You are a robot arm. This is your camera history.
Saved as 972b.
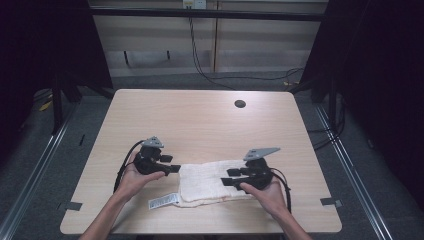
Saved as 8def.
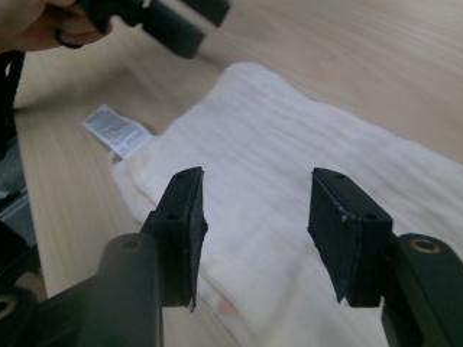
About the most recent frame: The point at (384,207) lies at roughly 0.164 m from the camera.
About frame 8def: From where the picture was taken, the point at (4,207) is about 1.379 m away.
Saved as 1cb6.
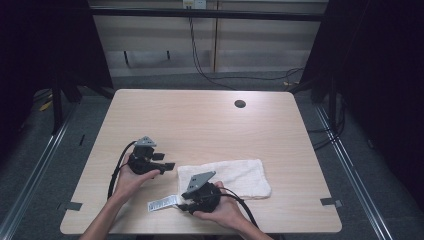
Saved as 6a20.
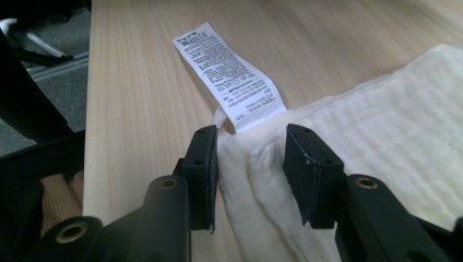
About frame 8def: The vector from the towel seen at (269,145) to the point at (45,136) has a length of 0.226 m.
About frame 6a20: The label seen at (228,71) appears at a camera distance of 0.141 m.
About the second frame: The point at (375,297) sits 0.076 m from the camera.
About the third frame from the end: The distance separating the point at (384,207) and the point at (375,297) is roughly 0.100 m.
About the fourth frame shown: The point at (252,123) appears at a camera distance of 0.125 m.
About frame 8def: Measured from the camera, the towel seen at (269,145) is 0.208 m away.
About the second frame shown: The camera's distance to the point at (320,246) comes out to 0.095 m.
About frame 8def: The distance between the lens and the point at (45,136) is 0.301 m.
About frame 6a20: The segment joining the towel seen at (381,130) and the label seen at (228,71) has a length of 0.087 m.
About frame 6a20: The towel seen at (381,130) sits 0.115 m from the camera.
